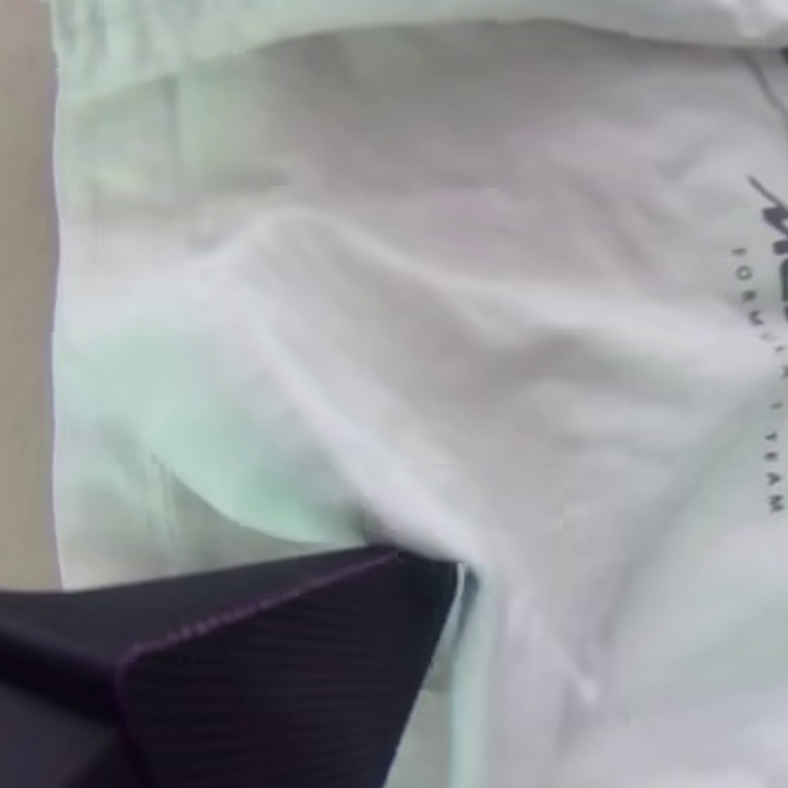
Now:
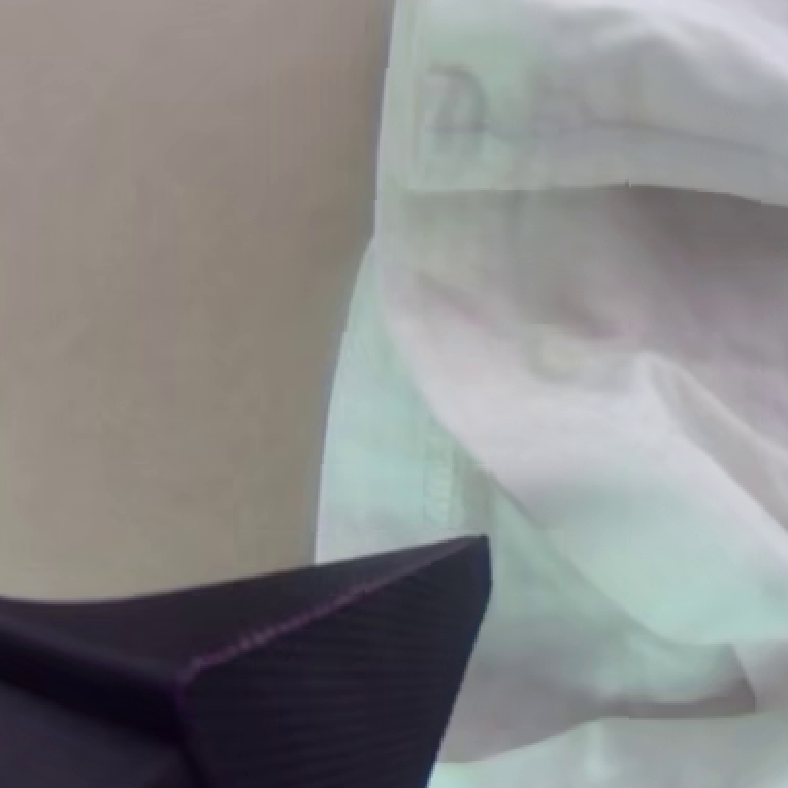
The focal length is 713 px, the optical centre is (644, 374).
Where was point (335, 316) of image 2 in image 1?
[42, 245]
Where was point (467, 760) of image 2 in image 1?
hidden
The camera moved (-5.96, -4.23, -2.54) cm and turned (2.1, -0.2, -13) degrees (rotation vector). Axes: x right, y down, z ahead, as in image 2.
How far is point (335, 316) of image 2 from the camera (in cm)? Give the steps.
In image 1: (42, 245)
Lens distortion: too large to triangulate
Depth ≈ 14.3 cm
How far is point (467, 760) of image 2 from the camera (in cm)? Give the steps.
In image 1: hidden, so can't triangulate
Depth ≈ 14.5 cm
